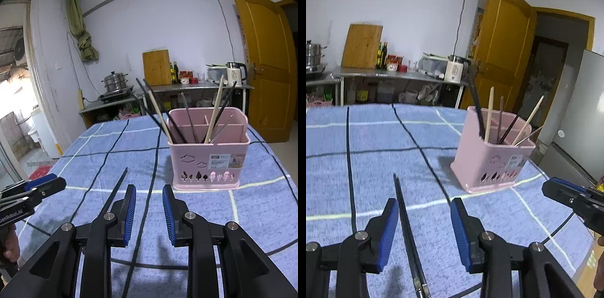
[request] Which one is closer up, the steamer pot near column 307, row 56 or the pink utensil holder near column 493, row 159?
[reply] the pink utensil holder
[request] How far does the pink utensil holder near column 493, row 159 sit from the yellow door near column 501, row 47?
[reply] 170.3 cm
[request] I'd like the distance from the camera to the wooden cutting board near column 361, row 45.
[reply] 116.3 cm
[request] What's farther from the viewpoint: the blue checked tablecloth near column 313, row 179 or the kettle near column 456, row 68?
[reply] the kettle
[request] please estimate depth for the yellow door near column 501, row 47
[reply] 154.0 cm
[request] Is distance camera to the spot at pixel column 390, row 275 smaller than 6 cm?
[reply] no
